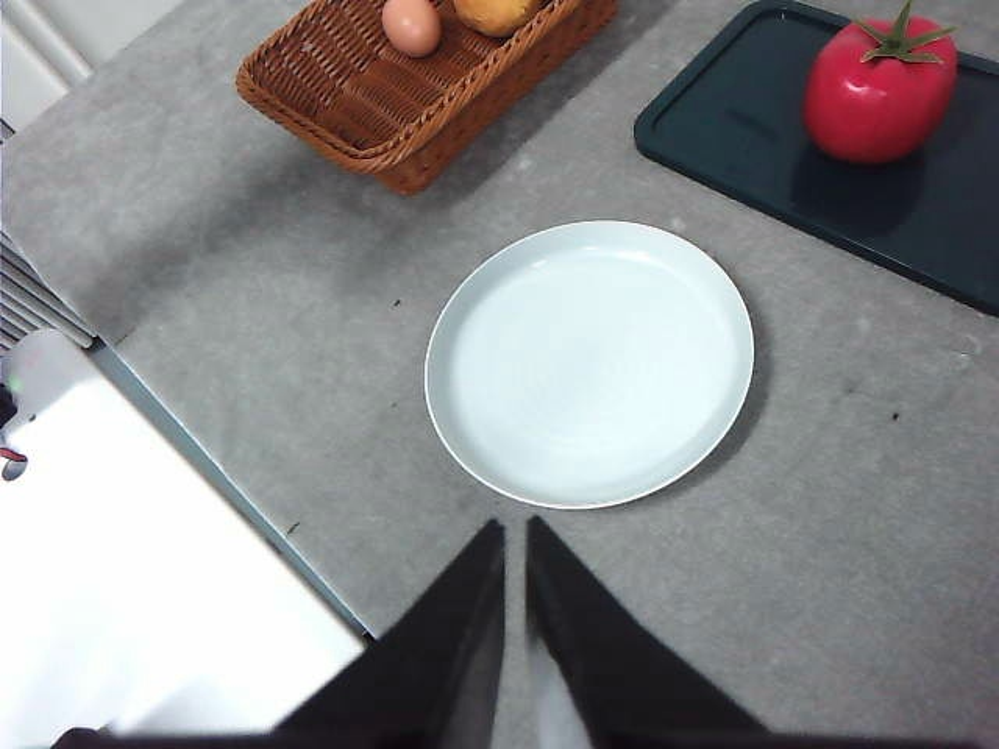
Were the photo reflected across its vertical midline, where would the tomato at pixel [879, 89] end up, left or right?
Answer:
left
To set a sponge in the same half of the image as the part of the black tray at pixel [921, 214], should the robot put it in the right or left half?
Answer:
right
